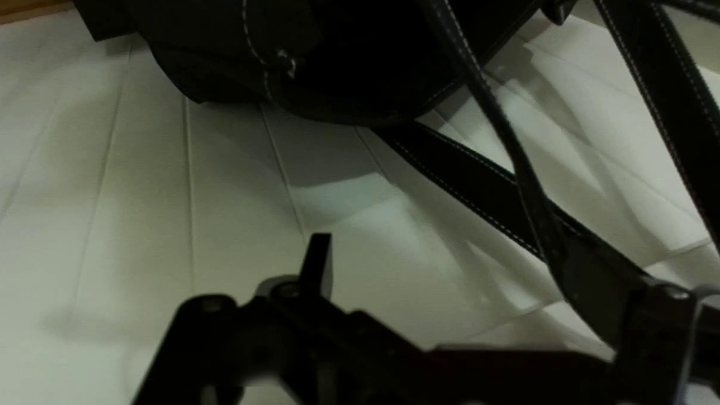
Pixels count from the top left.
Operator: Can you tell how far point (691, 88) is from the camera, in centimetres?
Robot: Depth: 22.7 centimetres.
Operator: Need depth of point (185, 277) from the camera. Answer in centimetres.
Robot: Roughly 31.6 centimetres from the viewpoint.
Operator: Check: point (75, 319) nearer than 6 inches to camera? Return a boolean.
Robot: False
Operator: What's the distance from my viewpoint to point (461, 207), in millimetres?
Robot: About 332 millimetres.
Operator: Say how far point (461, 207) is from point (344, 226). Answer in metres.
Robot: I'd say 0.090 metres.
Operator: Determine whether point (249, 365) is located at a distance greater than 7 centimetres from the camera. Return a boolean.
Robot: True
